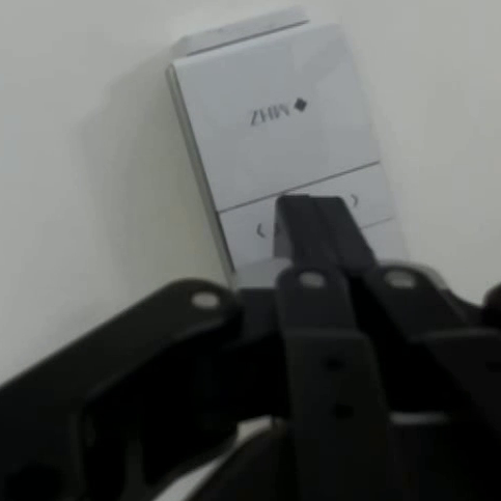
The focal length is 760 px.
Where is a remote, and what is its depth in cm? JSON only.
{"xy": [280, 123], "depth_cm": 17.7}
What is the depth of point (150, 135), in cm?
18.8
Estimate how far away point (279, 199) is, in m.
0.165
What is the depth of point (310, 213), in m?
0.158
